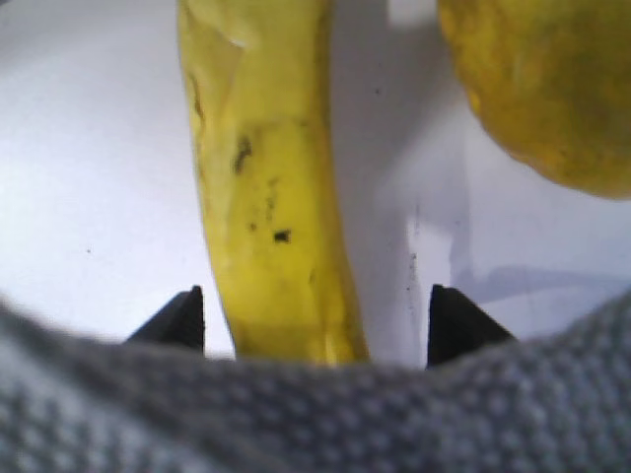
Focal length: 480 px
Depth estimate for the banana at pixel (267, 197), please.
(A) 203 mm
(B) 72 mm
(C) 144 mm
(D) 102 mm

D

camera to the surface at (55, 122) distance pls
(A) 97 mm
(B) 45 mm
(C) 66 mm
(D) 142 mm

D

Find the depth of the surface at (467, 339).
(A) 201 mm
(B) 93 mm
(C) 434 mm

B

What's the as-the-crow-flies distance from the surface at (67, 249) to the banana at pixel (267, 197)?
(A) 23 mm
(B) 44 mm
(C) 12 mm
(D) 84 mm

D

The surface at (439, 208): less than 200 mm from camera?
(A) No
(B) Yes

B

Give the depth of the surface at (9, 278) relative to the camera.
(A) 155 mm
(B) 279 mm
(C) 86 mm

A

